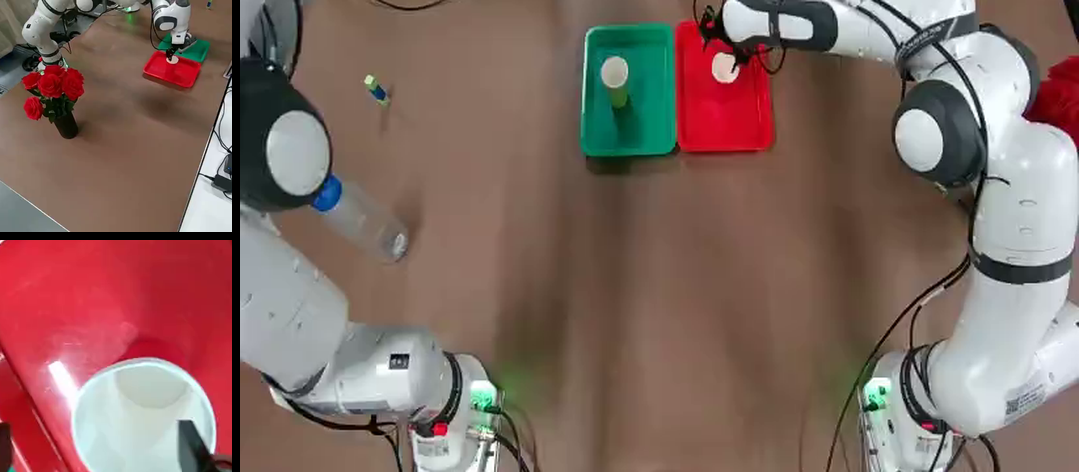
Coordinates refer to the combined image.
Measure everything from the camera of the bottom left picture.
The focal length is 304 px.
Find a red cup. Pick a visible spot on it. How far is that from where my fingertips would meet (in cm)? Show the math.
Where the fingertips would meet: pixel (97, 424), depth: about 15.6 cm
Red cup: pixel (136, 426), depth: about 20.5 cm
Forward = object depth - fingertip depth = 20.5 - 15.6 = 4.9 cm
Right of the fingertips: about 2.3 cm
Down from the fingertips: about 1.9 cm
Distance = sqrt(forward^2 + right^2 + down^2) = sqrt(4.9^2 + 2.3^2 + 1.9^2) = 5.7 cm
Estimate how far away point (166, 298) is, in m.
0.230
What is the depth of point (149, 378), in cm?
23.3
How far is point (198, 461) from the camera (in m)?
0.106
